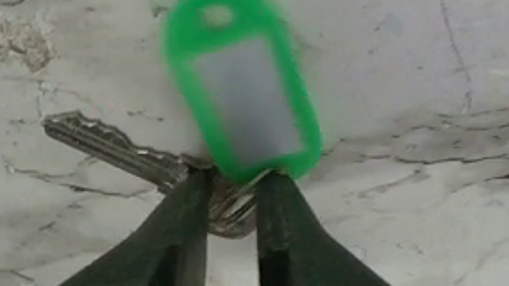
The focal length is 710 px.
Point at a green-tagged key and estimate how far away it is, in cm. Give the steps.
Position in the image: (229, 47)
Endpoints: (189, 101), (297, 65)
Size in the image = √((297 - 189)² + (101 - 65)²) = 114 px
True size ≈ 2.2 cm
Distance from the camera = focal length · true size / size in the image = 710 · 2.2 / 114 = 13.7 cm
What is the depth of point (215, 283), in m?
0.18
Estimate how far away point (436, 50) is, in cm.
13.0
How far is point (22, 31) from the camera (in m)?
0.13
